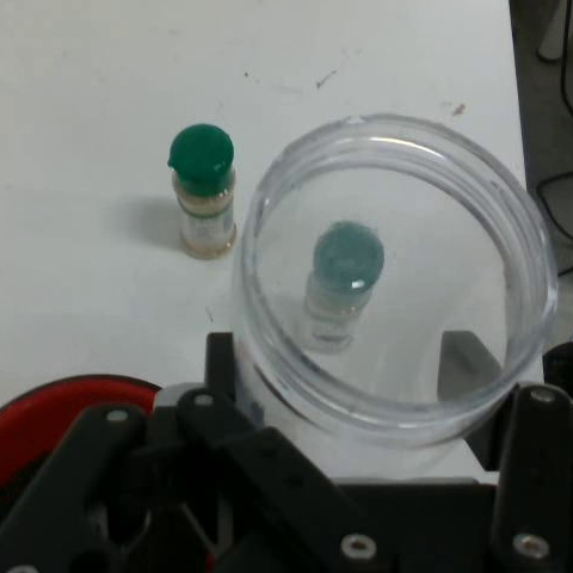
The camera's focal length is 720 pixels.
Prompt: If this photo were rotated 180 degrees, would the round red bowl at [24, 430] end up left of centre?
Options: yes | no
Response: no

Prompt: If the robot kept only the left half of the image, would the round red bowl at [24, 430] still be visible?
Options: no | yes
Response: yes

